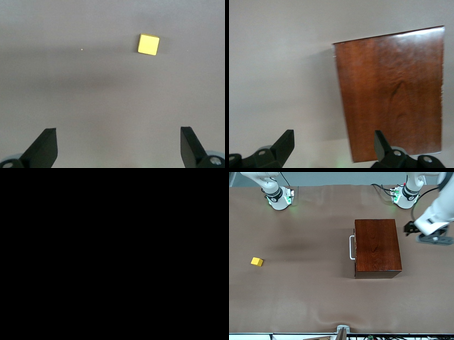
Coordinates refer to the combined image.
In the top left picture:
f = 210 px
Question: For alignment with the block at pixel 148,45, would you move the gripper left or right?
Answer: I'd say right.

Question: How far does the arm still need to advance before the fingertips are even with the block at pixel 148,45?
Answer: That'd be 16.2 inches.

